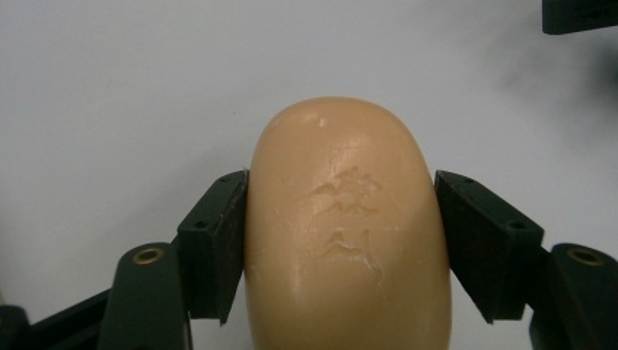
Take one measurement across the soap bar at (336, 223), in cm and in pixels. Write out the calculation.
Actual span ≈ 5.3 cm
Edges: (247, 223), (440, 223)
Apparent span = 440 − 247 = 193 px
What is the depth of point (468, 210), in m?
0.08
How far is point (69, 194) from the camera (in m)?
0.16
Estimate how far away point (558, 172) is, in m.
0.20
